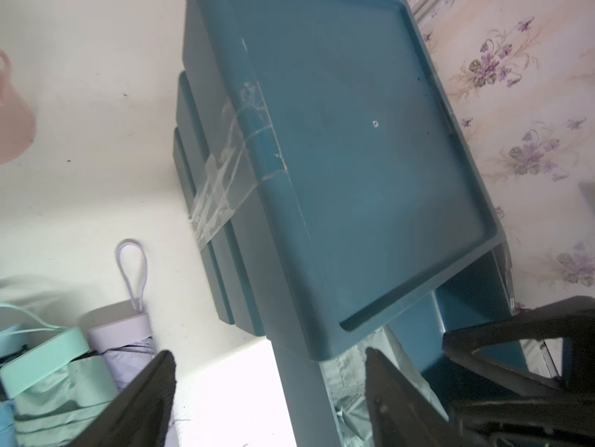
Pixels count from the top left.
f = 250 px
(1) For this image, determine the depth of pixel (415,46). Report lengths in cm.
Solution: 21.9 cm
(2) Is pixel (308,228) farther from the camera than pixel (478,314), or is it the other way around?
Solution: pixel (478,314)
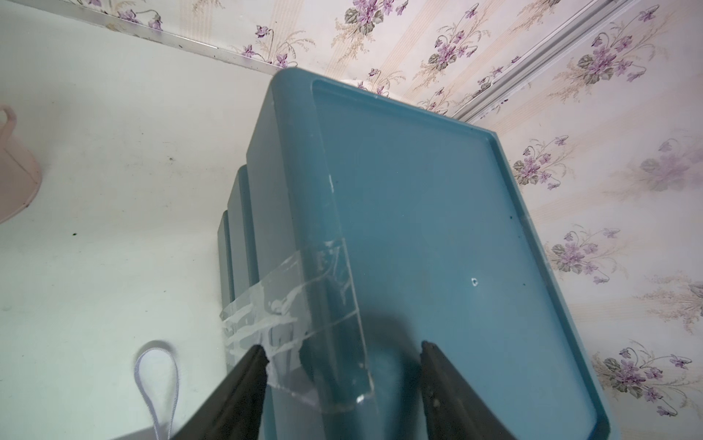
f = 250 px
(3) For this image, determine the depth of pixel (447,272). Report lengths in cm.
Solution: 12.5 cm
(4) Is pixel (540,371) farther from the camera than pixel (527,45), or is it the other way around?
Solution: pixel (527,45)
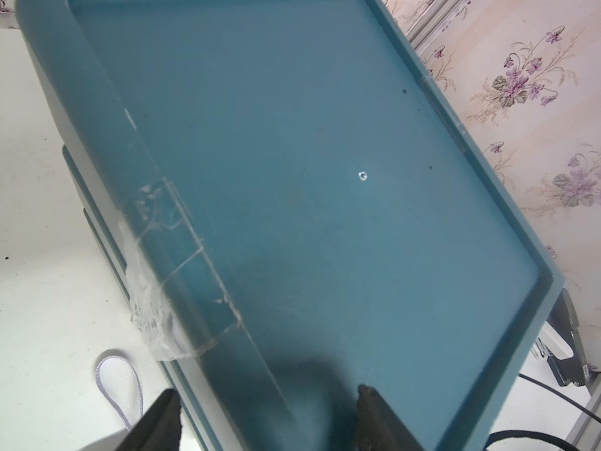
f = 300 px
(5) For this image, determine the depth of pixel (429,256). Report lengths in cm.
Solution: 14.2 cm
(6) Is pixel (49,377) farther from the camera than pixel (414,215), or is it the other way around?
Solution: pixel (49,377)
